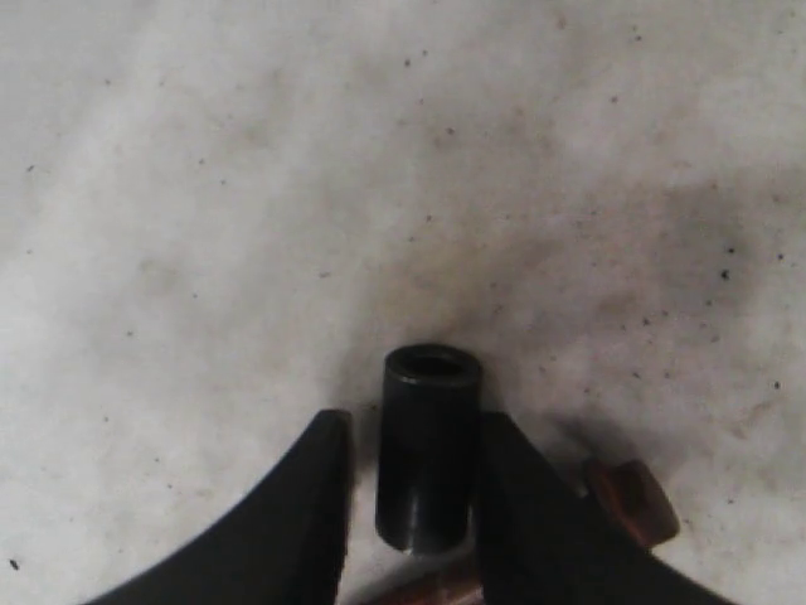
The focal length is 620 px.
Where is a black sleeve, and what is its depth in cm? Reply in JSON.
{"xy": [427, 464], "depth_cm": 10.8}
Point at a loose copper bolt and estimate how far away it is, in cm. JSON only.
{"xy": [629, 499], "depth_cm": 10.9}
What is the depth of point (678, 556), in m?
0.12
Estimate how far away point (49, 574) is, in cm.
14.3
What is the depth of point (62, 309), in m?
0.13
